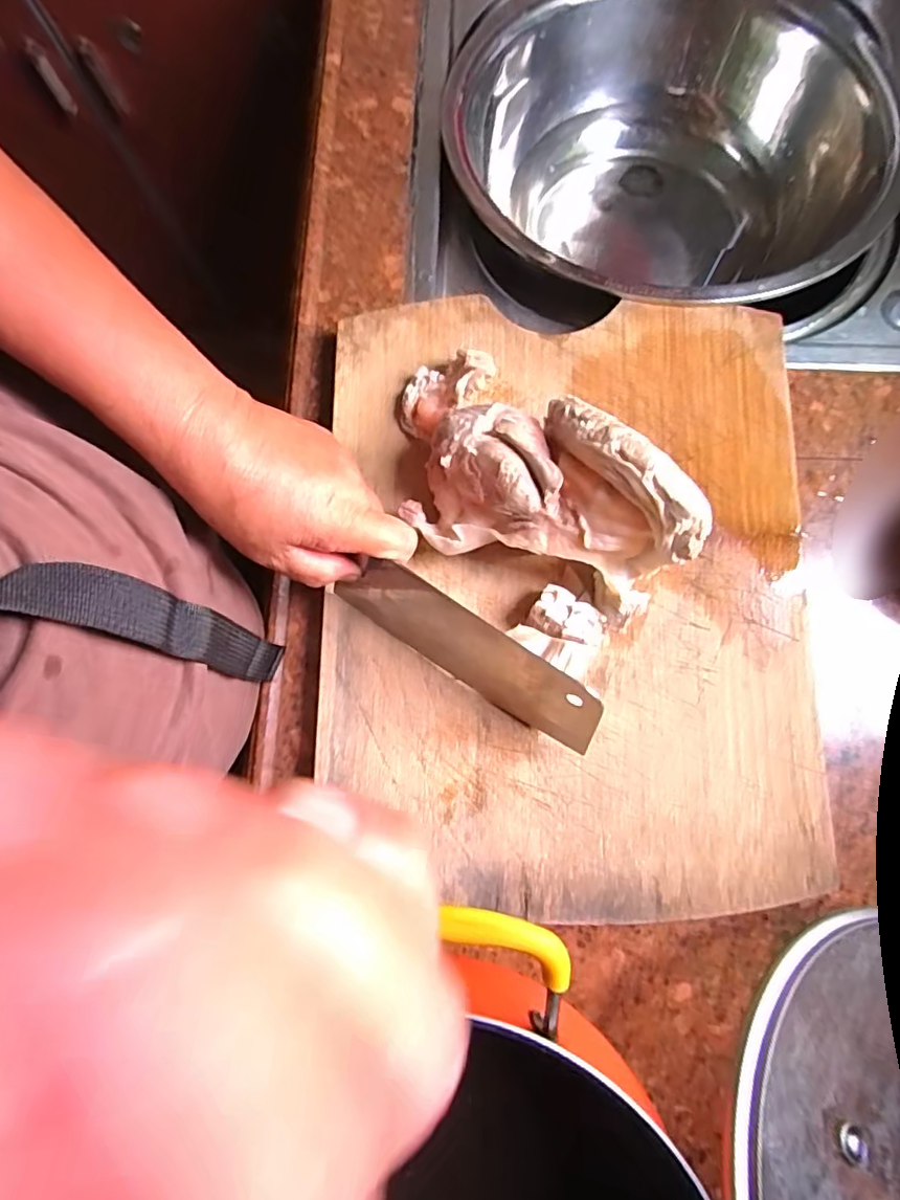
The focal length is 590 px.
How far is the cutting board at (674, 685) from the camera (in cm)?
35.7
